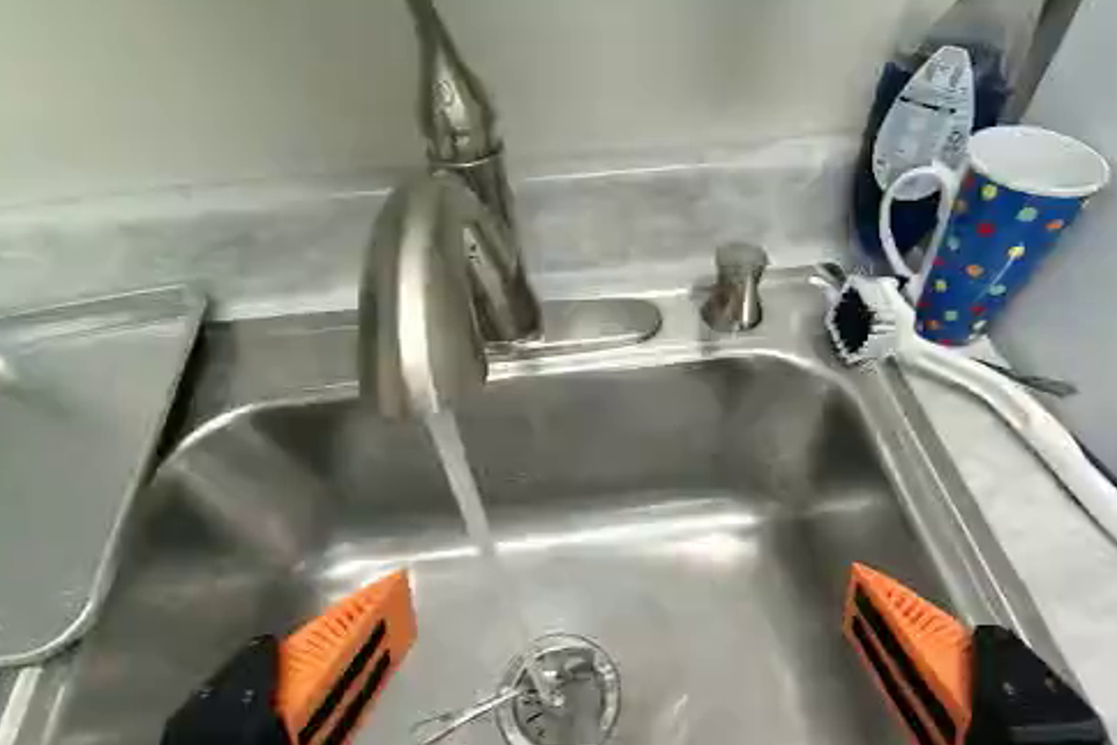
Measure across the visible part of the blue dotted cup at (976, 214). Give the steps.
Actual span ≈ 10.5 cm
Edges: (921, 166), (1036, 266)
Apparent span = √((1036 - 921)² + (266 - 166)²) = 152 px
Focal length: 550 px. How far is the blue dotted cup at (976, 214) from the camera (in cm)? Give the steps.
Distance from the camera = focal length · actual span / apparent span = 550 · 10.5 / 152 = 38.0 cm
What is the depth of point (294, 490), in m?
0.48
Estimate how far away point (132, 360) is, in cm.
44.1
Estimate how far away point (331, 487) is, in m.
0.50
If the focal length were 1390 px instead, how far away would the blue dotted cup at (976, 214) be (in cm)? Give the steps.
Distance from the camera = focal length · actual span / apparent span = 1390 · 10.5 / 152 = 96.0 cm
